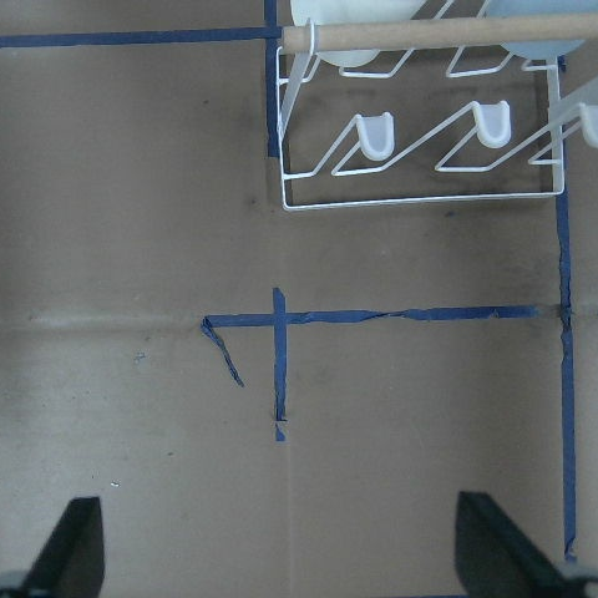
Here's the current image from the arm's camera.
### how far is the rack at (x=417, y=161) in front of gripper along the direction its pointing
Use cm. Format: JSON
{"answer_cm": 33.8}

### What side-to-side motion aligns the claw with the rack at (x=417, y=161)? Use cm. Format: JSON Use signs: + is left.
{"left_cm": -14.0}

